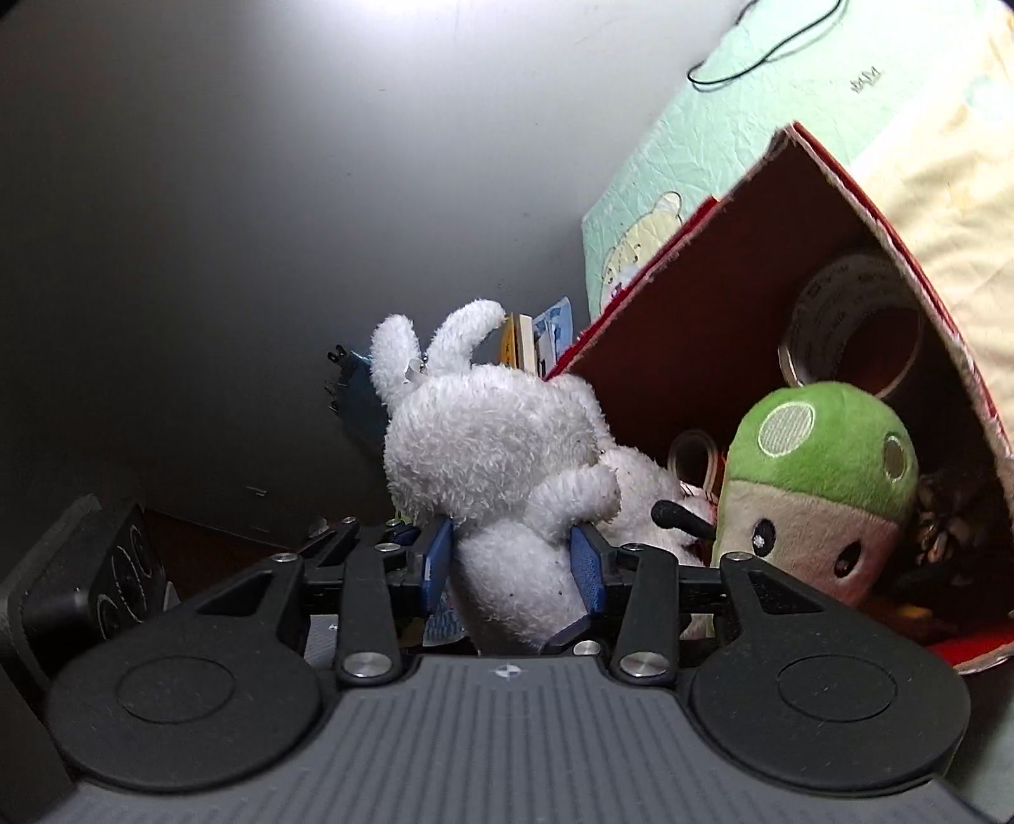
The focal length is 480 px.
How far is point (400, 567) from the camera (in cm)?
9.9
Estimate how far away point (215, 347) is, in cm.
89.6
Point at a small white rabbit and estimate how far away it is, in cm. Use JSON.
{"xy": [491, 447], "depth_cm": 13.9}
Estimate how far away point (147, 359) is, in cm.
93.4
